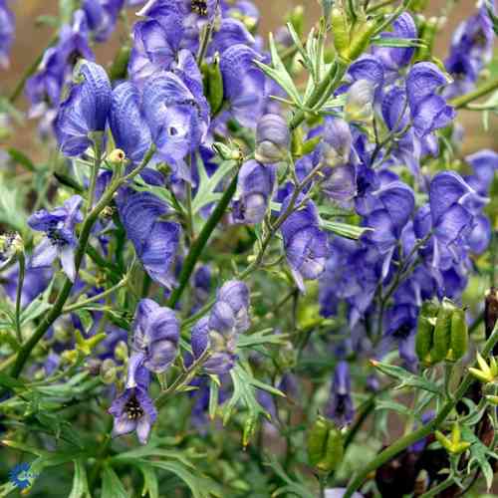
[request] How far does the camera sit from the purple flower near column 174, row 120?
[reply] Estimated at 15.5 in.
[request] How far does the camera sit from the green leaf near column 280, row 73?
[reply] Estimated at 16.5 in.
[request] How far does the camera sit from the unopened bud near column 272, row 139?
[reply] Estimated at 15.3 in.
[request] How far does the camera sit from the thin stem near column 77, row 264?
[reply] Estimated at 16.2 in.
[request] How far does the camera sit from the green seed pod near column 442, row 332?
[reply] Estimated at 16.2 in.
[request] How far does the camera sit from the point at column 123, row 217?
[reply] Estimated at 16.6 in.
